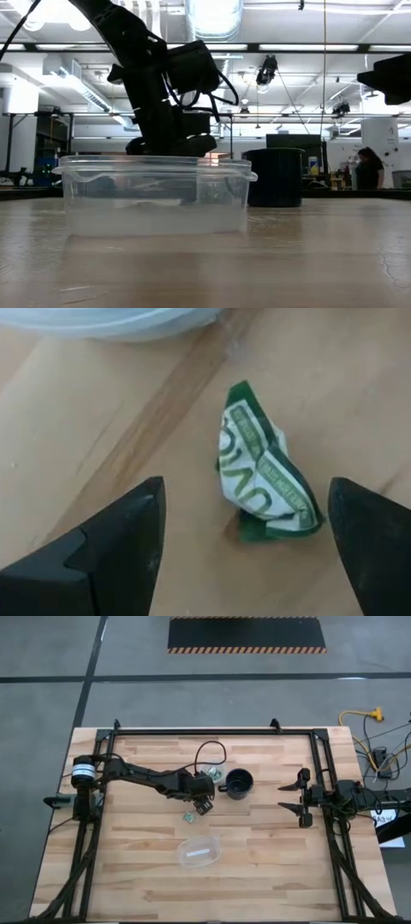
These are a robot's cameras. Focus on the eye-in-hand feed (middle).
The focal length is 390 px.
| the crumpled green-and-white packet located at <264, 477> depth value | 12 centimeters |
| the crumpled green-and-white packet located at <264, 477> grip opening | 2 centimeters |
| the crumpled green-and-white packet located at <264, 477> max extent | 5 centimeters |
